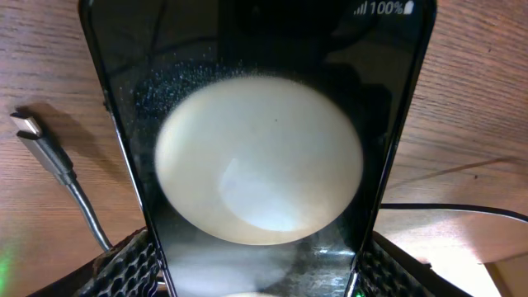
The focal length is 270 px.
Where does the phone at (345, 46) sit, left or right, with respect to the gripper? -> right
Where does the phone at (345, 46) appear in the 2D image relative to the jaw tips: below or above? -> above
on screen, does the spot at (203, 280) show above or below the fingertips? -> below
